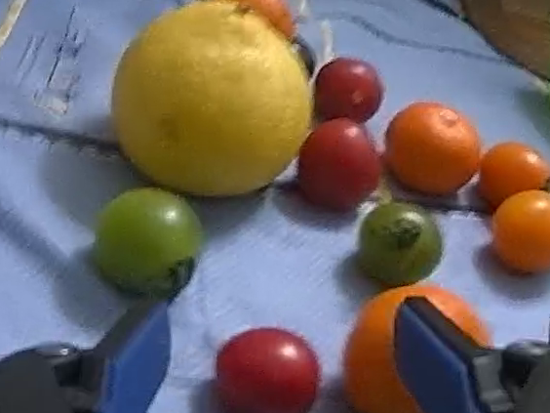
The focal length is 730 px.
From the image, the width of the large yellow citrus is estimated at 6 centimeters.
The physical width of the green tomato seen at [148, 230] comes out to 3 centimeters.
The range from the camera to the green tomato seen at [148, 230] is 19 centimeters.
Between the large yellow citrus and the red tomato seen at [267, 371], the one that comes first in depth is the red tomato.
